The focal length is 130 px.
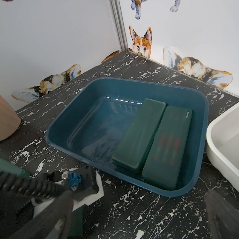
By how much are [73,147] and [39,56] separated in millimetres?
409

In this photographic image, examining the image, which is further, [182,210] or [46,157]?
[46,157]

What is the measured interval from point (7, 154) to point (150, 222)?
0.443 meters

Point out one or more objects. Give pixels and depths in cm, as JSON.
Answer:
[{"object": "blue storage box", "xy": [61, 128], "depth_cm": 38.7}]

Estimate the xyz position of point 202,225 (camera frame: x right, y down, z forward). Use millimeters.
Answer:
(143, 170, 209)

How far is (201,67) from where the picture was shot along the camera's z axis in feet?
1.436

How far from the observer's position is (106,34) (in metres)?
0.665

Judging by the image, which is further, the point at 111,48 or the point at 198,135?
the point at 111,48

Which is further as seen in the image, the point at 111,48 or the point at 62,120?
the point at 111,48

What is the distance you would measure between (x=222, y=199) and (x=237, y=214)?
10mm

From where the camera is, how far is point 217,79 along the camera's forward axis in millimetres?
403

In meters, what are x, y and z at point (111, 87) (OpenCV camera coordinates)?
(-0.024, -0.098, 0.447)

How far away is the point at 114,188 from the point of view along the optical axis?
293mm

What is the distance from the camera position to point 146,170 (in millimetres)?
261

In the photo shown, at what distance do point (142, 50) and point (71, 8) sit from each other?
0.324 meters

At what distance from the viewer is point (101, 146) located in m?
0.366

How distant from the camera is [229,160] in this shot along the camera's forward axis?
228 millimetres

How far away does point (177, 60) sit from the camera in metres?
0.508
